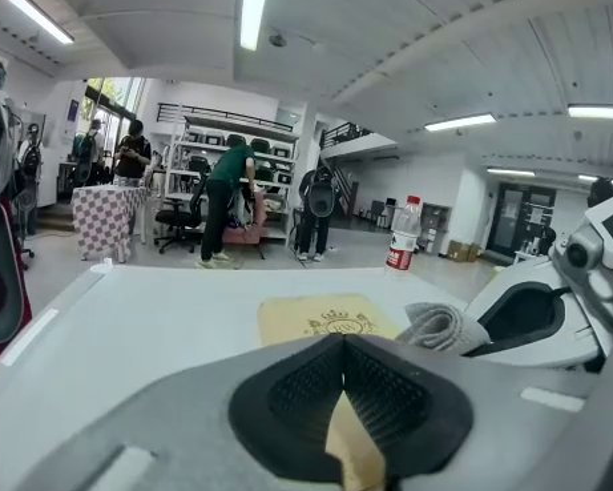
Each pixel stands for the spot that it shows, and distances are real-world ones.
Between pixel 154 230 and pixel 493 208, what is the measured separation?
8743mm

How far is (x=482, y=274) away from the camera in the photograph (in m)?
3.530

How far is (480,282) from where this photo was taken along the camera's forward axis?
10.096 ft

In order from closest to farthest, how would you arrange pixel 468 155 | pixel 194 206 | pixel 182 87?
1. pixel 194 206
2. pixel 468 155
3. pixel 182 87

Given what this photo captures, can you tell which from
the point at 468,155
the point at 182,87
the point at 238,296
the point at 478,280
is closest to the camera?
the point at 238,296

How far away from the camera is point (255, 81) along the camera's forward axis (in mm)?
3056

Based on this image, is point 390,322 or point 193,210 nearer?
point 390,322

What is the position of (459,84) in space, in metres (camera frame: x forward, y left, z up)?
(1.799, -2.045, 2.272)

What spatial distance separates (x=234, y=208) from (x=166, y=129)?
24.661 feet

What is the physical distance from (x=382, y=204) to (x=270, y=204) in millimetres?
3608

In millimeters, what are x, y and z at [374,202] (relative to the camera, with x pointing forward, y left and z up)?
(5684, -2013, 1284)

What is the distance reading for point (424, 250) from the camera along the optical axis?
4.756 meters

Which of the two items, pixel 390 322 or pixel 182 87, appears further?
pixel 182 87

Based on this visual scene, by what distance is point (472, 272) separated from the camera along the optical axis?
142.07 inches

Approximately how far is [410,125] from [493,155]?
8.183 feet

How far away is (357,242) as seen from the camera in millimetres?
4547

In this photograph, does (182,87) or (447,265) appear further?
(182,87)

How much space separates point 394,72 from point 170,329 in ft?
10.882

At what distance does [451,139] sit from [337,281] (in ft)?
17.080

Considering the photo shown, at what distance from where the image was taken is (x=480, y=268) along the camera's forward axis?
3.975 metres

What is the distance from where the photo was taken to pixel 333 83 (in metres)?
2.850

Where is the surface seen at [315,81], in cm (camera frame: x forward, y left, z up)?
(292.0, -6.6, 286.6)

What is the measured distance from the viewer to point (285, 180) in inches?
136.66
